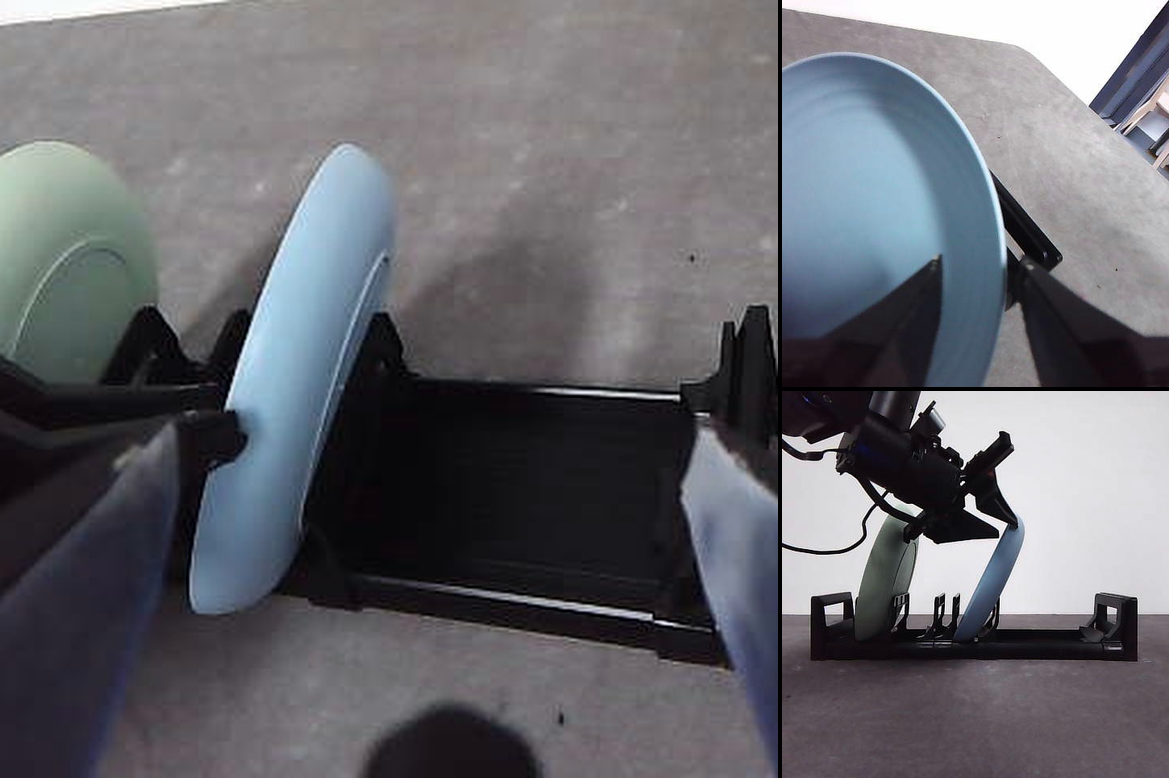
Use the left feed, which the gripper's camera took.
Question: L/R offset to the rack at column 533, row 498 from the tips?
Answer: 4.5 cm right, approximately.

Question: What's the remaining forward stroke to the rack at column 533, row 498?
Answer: It's 28.3 cm.

